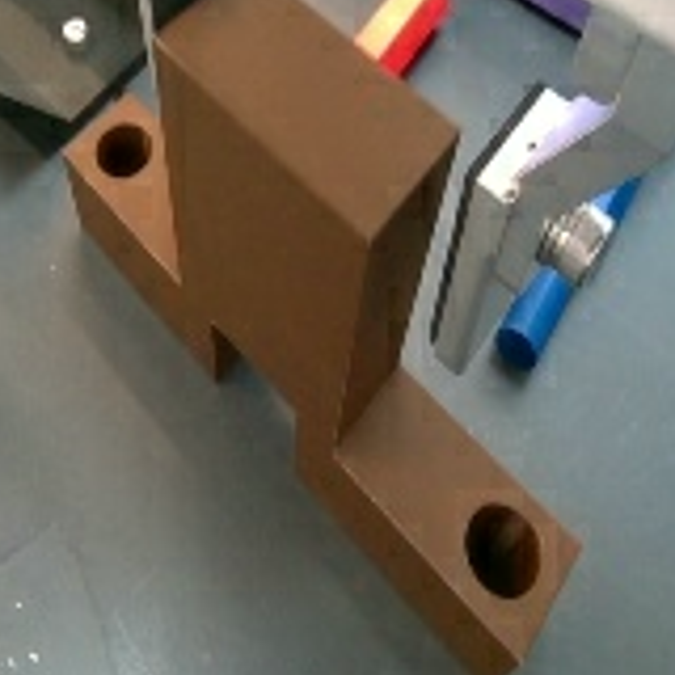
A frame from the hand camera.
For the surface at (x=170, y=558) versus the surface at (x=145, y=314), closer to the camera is the surface at (x=170, y=558).
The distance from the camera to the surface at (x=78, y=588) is 0.186 meters.
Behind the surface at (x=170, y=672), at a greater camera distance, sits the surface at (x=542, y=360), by 0.053 meters.
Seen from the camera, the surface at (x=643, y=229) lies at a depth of 0.262 meters.
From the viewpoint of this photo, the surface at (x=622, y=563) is 0.208 meters away.
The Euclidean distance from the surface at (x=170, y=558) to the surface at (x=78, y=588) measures 0.027 meters.
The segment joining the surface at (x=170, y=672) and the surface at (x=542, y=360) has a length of 0.143 meters.
